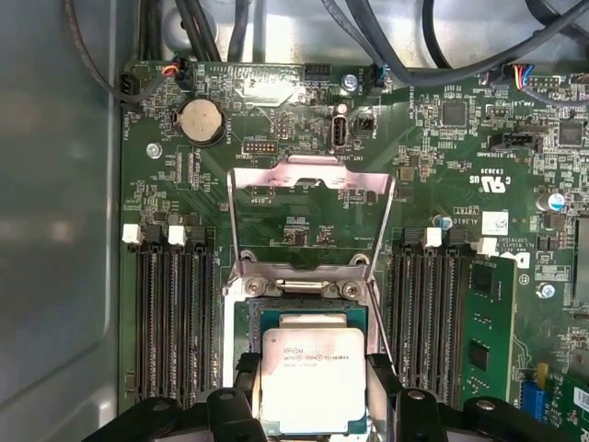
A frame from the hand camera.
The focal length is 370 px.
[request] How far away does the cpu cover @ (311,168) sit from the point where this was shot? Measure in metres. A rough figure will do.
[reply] 0.13
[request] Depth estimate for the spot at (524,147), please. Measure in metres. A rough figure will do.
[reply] 0.18
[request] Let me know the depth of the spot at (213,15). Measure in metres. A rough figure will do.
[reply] 0.19
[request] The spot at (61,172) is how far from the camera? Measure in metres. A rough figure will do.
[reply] 0.14
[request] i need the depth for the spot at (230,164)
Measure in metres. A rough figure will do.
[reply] 0.18
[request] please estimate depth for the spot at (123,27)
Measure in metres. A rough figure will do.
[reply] 0.18
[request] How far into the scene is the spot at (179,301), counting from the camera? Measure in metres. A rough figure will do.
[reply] 0.18
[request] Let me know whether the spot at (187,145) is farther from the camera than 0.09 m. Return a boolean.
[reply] True
